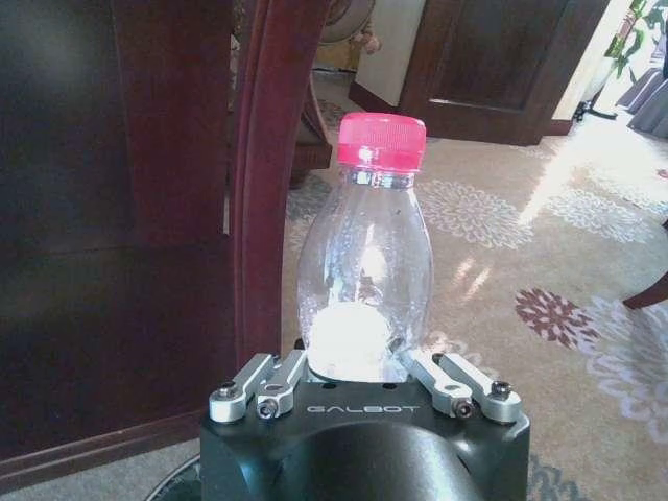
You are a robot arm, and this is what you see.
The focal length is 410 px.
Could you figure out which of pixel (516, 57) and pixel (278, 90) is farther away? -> pixel (516, 57)
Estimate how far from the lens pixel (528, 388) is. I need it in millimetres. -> 834mm
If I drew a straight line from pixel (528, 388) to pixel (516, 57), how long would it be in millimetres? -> 1604mm
